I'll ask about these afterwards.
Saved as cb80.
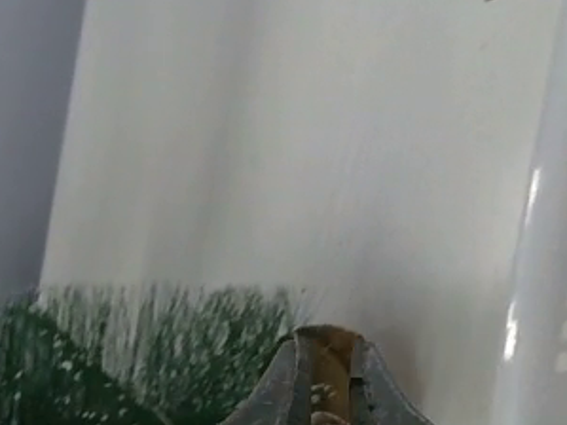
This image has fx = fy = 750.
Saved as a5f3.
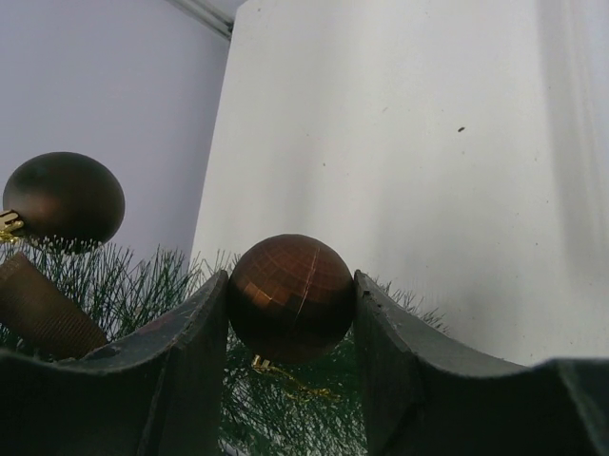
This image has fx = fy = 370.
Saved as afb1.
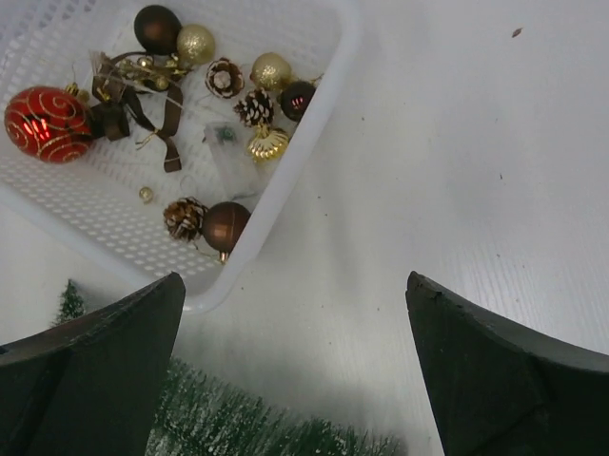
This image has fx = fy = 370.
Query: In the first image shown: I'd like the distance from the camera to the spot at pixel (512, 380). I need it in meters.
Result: 0.227m
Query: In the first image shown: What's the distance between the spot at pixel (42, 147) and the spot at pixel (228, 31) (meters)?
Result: 0.344m
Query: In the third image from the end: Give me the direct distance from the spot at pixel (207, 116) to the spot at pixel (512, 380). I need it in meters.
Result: 0.364m
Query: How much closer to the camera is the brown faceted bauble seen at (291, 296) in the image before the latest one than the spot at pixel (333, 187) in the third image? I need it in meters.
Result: 0.237m
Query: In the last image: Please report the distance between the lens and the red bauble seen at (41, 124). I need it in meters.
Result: 0.350m
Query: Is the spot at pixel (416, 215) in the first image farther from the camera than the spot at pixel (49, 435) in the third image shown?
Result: Yes
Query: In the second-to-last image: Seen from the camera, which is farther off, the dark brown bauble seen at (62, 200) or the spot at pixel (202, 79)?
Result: The spot at pixel (202, 79)
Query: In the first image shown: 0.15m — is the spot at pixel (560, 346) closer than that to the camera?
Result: No
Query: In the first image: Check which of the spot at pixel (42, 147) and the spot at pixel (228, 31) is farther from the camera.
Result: The spot at pixel (42, 147)
